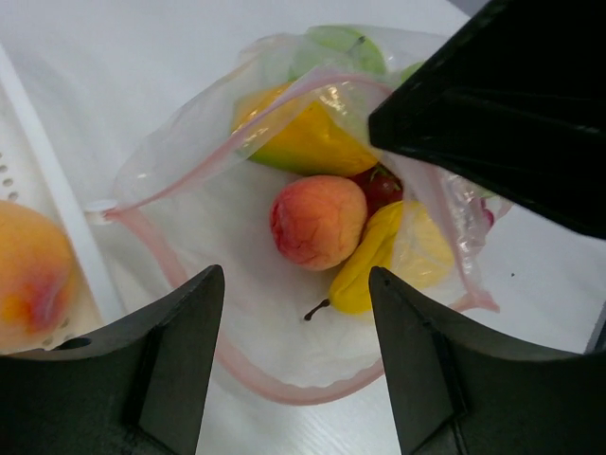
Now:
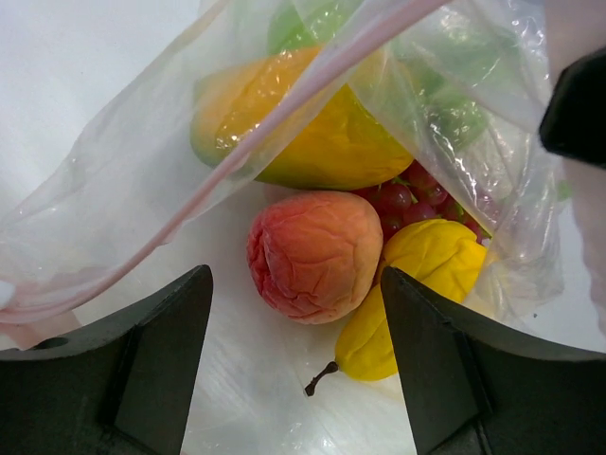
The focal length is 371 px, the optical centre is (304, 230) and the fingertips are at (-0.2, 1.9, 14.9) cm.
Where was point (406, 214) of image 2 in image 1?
[389, 198]
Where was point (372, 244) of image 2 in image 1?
[353, 209]
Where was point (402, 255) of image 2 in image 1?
[377, 223]
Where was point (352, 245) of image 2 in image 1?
[337, 208]
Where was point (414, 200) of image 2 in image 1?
[397, 188]
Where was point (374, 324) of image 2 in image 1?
[356, 271]
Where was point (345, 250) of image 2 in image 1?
[332, 211]
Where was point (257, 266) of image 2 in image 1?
[275, 230]
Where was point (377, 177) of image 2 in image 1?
[354, 167]
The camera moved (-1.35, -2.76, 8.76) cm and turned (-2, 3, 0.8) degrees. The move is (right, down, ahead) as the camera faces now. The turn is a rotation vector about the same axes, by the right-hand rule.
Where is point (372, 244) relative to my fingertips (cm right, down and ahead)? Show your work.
In image 1: (353, 209)
Lens distortion: small
Corrected for the turn = (353, 209) rotated by (2, -3, -0.8) degrees = (333, 196)
Shift in y = 196 − 244 = -48 px
Pixels from centre = 196 − 230 = -34 px
Depth = (focal length × move down − pixels from centre × move ahead) / shift = (371 × (-2.76) − (-34) × 8.76) / (-48) = (-1023.96 − (-297.84)) / (-48) = -726.12 / (-48) = 15.1 cm
Right of the camera = (x − centre x) × depth / focal length = (372 − 304) × 15.1 / 371 = 2.8 cm
Down from the camera = (y − centre y) × depth / focal length = (244 − 230) × 15.1 / 371 = 0.6 cm
Offset = (right, down, depth) − fingertips = (2.8, 0.6, 15.1) − (-0.2, 1.9, 14.9) = (3.0, -1.3, 0.2) cm
Between the fingers? maybe
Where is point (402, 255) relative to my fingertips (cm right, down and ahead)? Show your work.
In image 1: (377, 223)
Lens distortion: small
Corrected for the turn = (377, 223) rotated by (2, -3, -0.8) degrees = (357, 209)
Shift in y = 209 − 255 = -46 px
Pixels from centre = 209 − 230 = -21 px
Depth = (focal length × move down − pixels from centre × move ahead) / shift = (371 × (-2.76) − (-21) × 8.76) / (-46) = (-1023.96 − (-183.96)) / (-46) = -840 / (-46) = 18.3 cm
Right of the camera = (x − centre x) × depth / focal length = (402 − 304) × 18.3 / 371 = 4.8 cm
Down from the camera = (y − centre y) × depth / focal length = (255 − 230) × 18.3 / 371 = 1.2 cm
Offset = (right, down, depth) − fingertips = (4.8, 1.2, 18.3) − (-0.2, 1.9, 14.9) = (5.0, -0.7, 3.4) cm
Between the fingers? no
